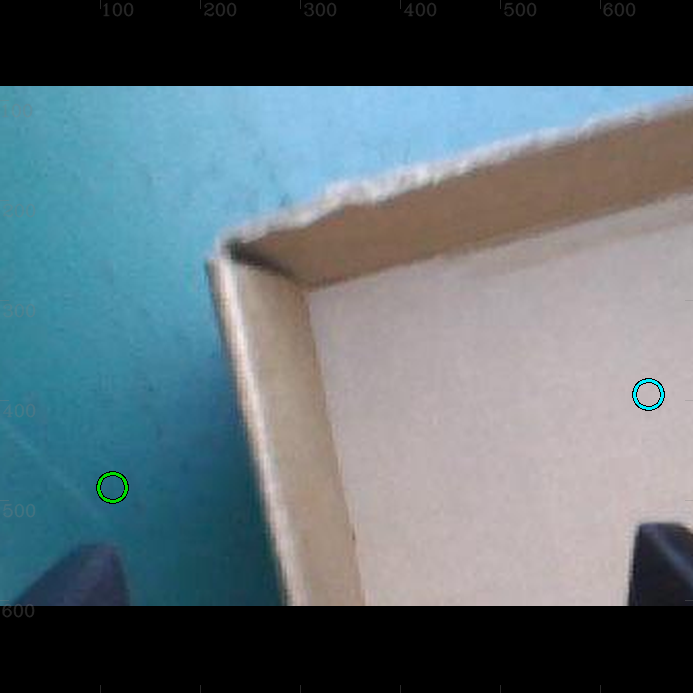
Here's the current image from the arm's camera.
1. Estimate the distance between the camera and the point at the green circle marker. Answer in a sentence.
I'd say 26.0 cm.
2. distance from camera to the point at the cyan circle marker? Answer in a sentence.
I'd estimate 26.6 cm.
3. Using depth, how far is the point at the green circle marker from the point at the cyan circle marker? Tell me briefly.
Looks like 14.0 cm.
